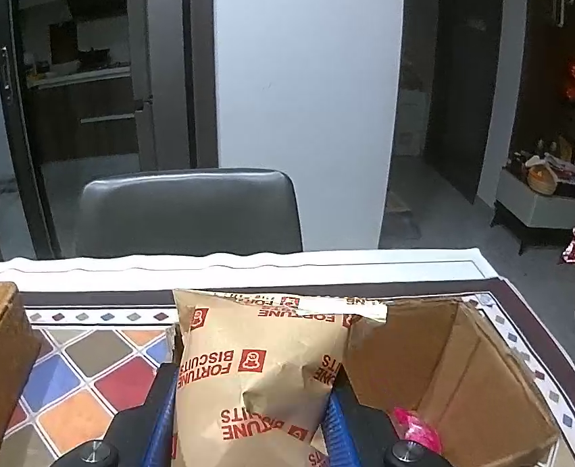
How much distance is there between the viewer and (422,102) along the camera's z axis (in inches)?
130.46

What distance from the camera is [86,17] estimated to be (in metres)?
2.891

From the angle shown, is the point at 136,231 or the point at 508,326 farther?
the point at 136,231

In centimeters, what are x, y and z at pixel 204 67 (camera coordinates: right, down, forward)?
(-24.5, -51.5, 119.4)

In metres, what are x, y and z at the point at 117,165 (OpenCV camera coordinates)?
(-1.292, -0.542, 2.991)

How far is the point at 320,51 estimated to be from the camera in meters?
1.211

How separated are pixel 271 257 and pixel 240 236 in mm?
67

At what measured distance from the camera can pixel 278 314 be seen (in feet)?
0.349

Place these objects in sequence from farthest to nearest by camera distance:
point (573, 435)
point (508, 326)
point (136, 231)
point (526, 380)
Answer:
point (136, 231)
point (508, 326)
point (573, 435)
point (526, 380)

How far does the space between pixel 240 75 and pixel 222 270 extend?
2.693 ft

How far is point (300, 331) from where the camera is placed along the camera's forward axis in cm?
10.2

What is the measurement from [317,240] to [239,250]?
0.882m

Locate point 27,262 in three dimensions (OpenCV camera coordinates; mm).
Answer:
(-435, 42, 600)

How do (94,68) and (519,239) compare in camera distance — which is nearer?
(519,239)

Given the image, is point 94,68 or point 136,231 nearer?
point 136,231

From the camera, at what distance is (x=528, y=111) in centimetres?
212.1

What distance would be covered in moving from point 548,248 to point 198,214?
2.393 metres

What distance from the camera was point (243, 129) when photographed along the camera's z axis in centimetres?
130.3

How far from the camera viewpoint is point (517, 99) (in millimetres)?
2116

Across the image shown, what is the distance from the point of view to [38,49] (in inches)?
115.87

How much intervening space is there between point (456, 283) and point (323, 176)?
2.845 feet

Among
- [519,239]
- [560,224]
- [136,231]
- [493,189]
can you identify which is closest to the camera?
[136,231]

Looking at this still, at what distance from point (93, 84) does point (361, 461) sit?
11.274ft
